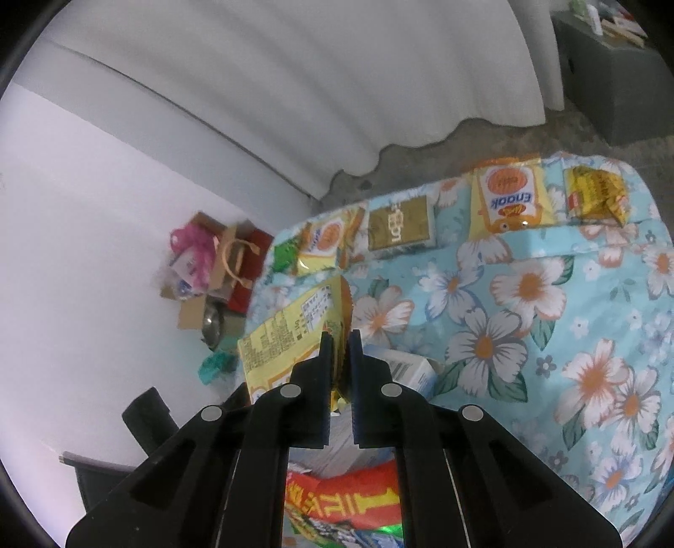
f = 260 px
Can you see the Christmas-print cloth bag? No.
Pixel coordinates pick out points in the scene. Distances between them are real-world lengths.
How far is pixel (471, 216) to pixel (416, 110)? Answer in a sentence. The segment joining pixel (471, 216) and pixel (416, 110) has a length of 93.7 centimeters.
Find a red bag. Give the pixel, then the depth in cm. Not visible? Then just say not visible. (350, 493), 10.3 centimeters
